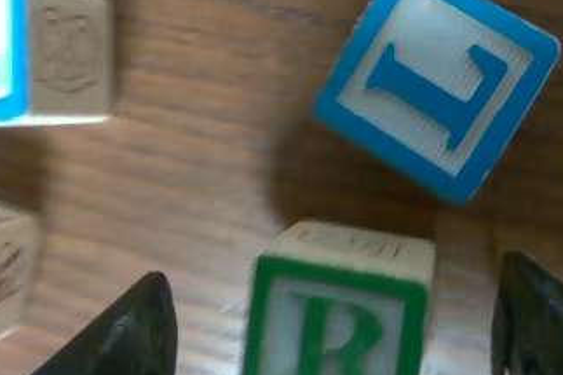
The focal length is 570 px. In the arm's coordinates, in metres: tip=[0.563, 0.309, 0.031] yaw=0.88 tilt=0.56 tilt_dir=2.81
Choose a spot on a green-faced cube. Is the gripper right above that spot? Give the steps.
Green-faced cube: pixel (344, 276)
Where the gripper would land: (320, 314)
Error right in the image ~ 0.003 m
Error up in the image ~ 0.007 m
Image right, in the arm's axes = (cos(yaw), sin(yaw)) = (cos(0.88), sin(0.88)) = (0.637, 0.771)
Image up, in the arm's axes = (-sin(yaw), cos(yaw)) = (-0.771, 0.637)
Move = error right * image right + error up * image up = 0.003 * (0.637, 0.771) + 0.007 * (-0.771, 0.637) = (-0.003, 0.007) m
Goal = tip + move = (0.563, 0.309) + (-0.003, 0.007) = (0.560, 0.316) m
Distance to move = sqrt((-0.003)**2 + 0.007**2) = 0.008 m
Lined up (within 0.02 m)? 0.008 < 0.02, so yes
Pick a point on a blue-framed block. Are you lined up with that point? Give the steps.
Blue-framed block: pixel (393, 81)
Where the gripper would land: (320, 314)
Error right in the image ~ 0.012 m
Error up in the image ~ 0.039 m
Image right, in the arm's axes = (cos(yaw), sin(yaw)) = (cos(0.88), sin(0.88)) = (0.637, 0.771)
Image up, in the arm's axes = (-sin(yaw), cos(yaw)) = (-0.771, 0.637)
Move = error right * image right + error up * image up = 0.012 * (0.637, 0.771) + 0.039 * (-0.771, 0.637) = (-0.022, 0.034) m
Goal = tip + move = (0.563, 0.309) + (-0.022, 0.034) = (0.541, 0.343) m
Distance to move = sqrt((-0.022)**2 + 0.034**2) = 0.040 m
Lined up (within 0.02 m)? 0.040 >= 0.02, so no
